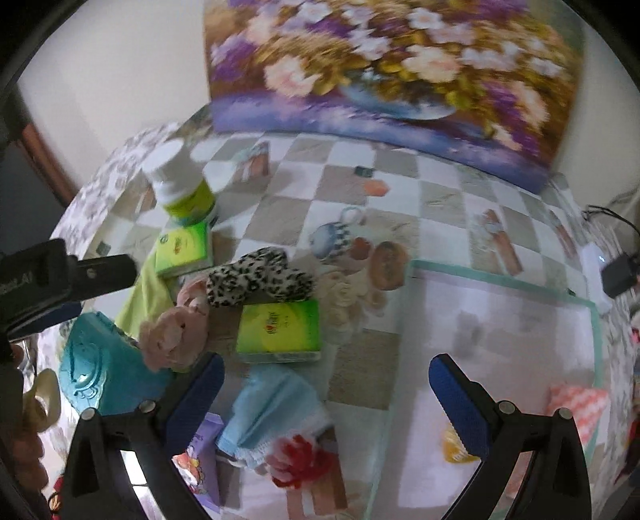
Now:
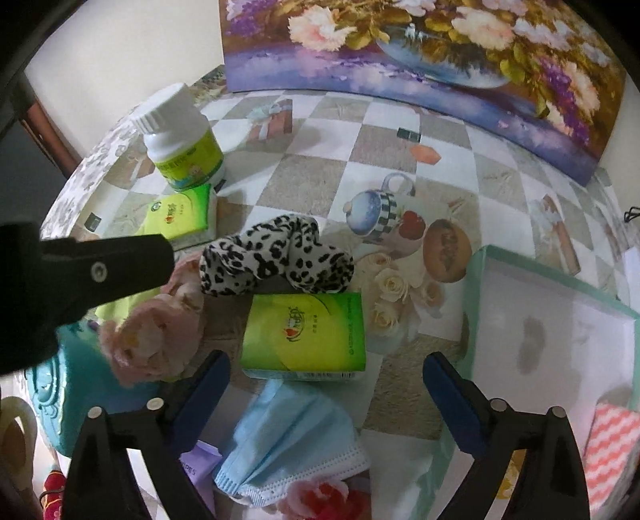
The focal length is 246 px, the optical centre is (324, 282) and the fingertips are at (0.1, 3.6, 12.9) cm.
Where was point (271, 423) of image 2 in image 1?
[257, 396]
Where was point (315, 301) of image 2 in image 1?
[286, 306]
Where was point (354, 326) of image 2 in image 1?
[312, 322]
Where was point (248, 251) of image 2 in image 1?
[240, 274]
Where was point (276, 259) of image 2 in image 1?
[258, 279]
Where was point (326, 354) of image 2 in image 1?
[293, 341]
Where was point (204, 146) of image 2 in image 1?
[200, 192]
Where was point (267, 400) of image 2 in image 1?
[254, 379]
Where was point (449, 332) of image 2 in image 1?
[390, 327]
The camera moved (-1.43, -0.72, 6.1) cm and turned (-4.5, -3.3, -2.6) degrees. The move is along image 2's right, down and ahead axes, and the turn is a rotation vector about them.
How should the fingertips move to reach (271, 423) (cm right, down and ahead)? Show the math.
Same point in image 1: (257, 396)
Lens distortion: too large to triangulate
Depth ≈ 11.4 cm
Right of the camera ≈ -2.9 cm
Down from the camera ≈ 7.6 cm
From the fingertips = (right, down, depth) − fingertips = (-2.9, 7.6, 11.4) − (0.1, 3.6, 12.9) = (-3.0, 4.0, -1.5) cm
Would the fingertips close on that exact spot? no
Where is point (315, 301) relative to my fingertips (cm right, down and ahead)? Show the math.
Same point in image 1: (286, 306)
Lens distortion: too large to triangulate
Depth ≈ 13.3 cm
Right of the camera = (x − centre x) × depth ÷ focal length = (315 − 324) × 13.3 ÷ 246 = -0.5 cm
Down from the camera = (y − centre y) × depth ÷ focal length = (301 − 282) × 13.3 ÷ 246 = 1.0 cm
From the fingertips = (right, down, depth) − fingertips = (-0.5, 1.0, 13.3) − (0.1, 3.6, 12.9) = (-0.6, -2.6, 0.4) cm
Would the fingertips close on that exact spot? no
